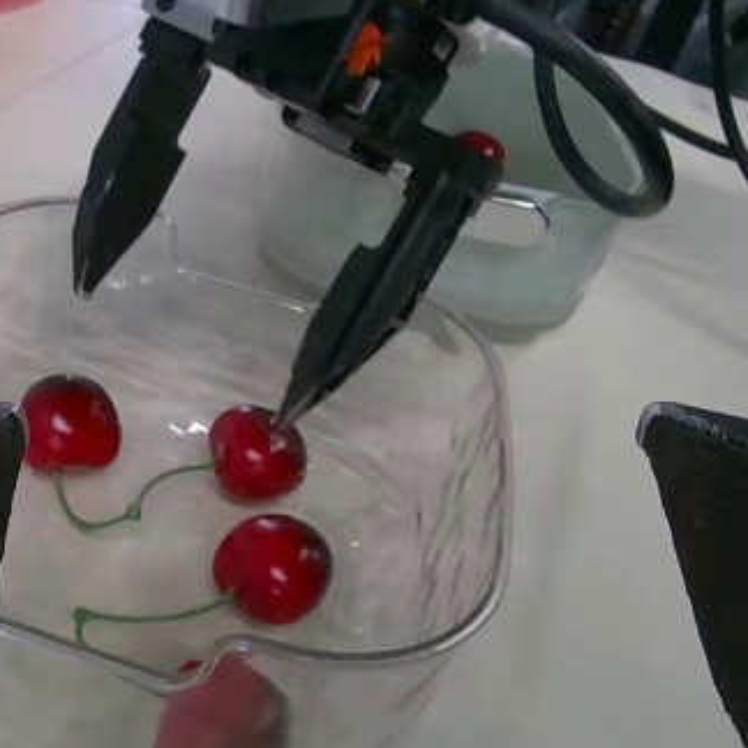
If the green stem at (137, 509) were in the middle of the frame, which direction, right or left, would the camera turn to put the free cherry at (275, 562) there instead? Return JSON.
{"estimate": "right"}

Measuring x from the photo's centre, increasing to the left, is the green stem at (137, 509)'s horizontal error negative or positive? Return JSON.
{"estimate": "positive"}

